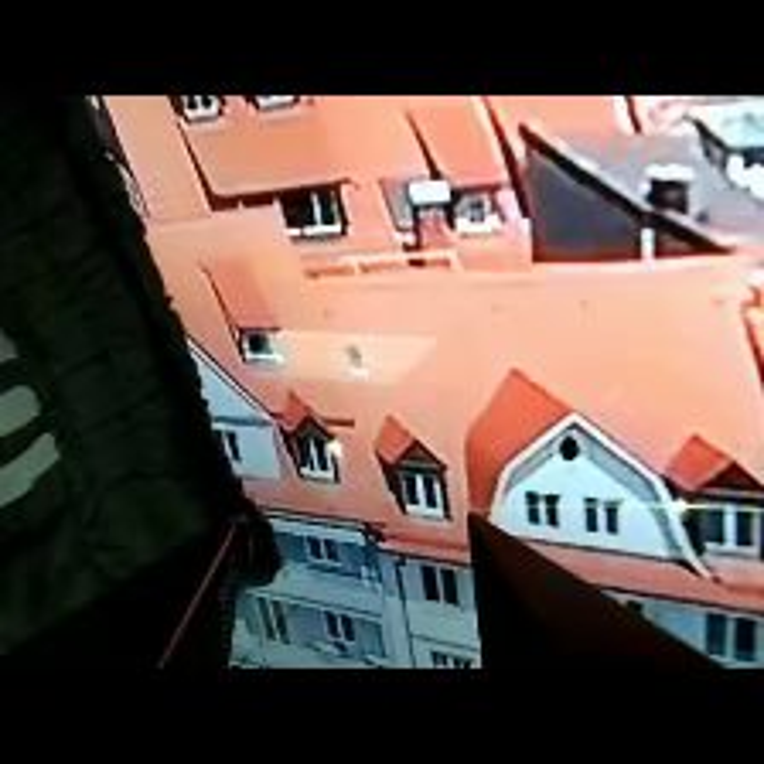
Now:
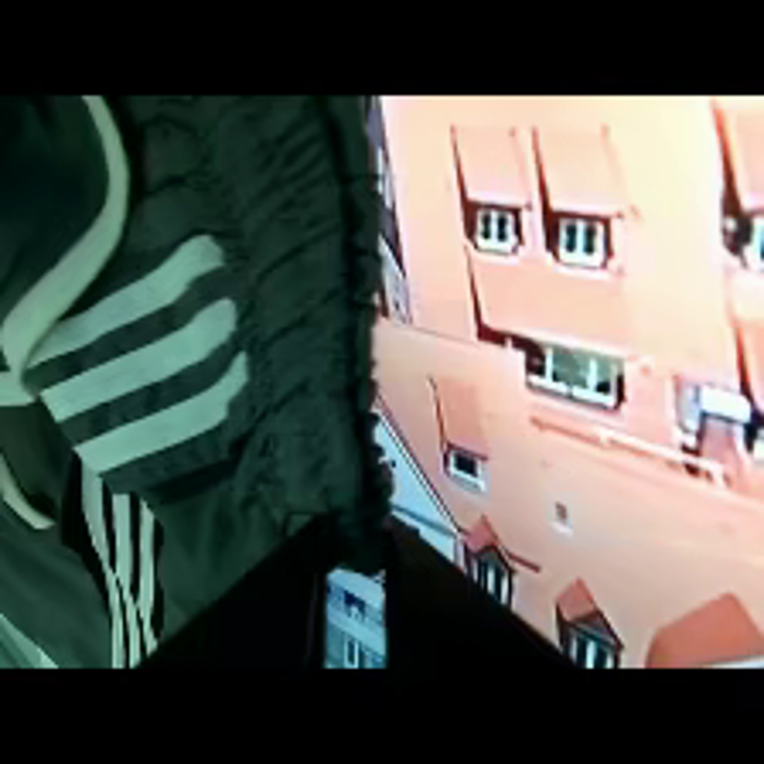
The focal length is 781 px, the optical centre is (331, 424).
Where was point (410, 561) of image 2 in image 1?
on the gripper
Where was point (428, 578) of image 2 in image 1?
on the gripper
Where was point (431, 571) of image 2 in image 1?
on the gripper
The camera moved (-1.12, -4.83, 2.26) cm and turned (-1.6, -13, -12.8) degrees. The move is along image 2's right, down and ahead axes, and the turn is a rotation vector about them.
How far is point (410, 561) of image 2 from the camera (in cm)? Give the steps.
Same point in image 1: it moves with the camera, so can't triangulate
Depth: about 14.1 cm
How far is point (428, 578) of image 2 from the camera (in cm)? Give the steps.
Same point in image 1: it moves with the camera, so can't triangulate
Depth: about 13.4 cm
